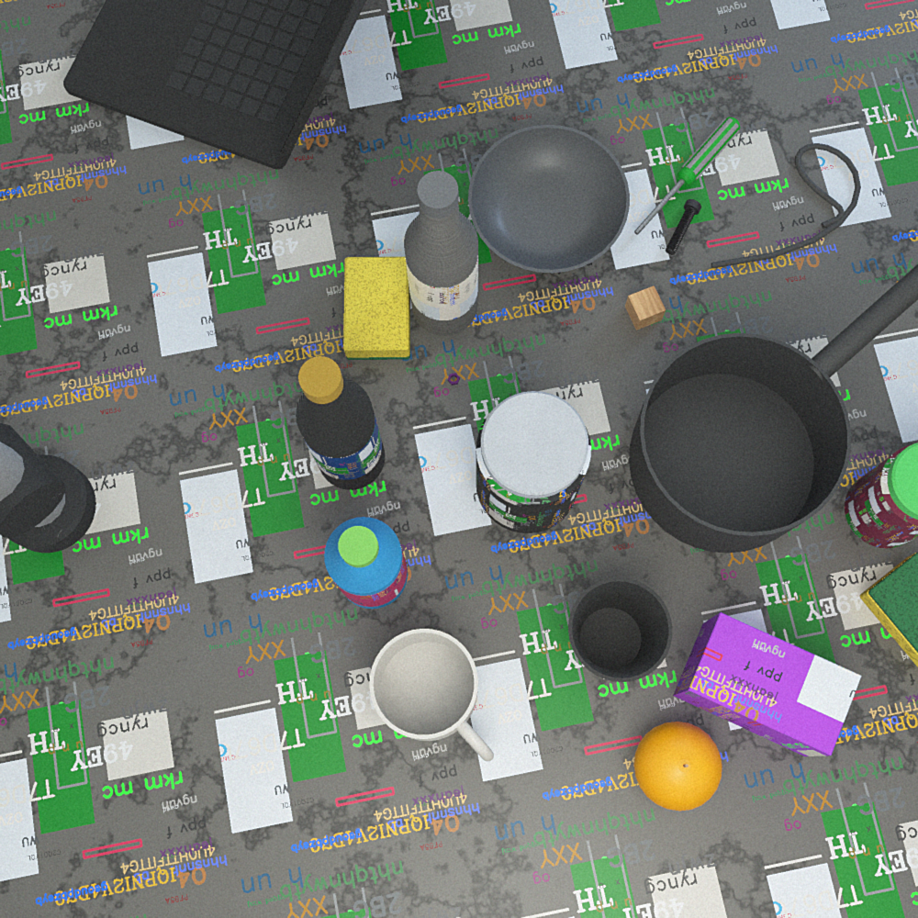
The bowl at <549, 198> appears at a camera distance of 44.9 in.
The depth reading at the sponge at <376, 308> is 42.8 in.
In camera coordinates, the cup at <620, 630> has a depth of 41.0 in.
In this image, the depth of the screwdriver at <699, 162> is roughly 44.6 in.
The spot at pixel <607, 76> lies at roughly 46.2 in from the camera.
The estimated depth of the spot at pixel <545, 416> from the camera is 37.0 in.
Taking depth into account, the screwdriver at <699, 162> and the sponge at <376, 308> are 13.0 in apart.
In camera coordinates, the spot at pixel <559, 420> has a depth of 37.0 in.
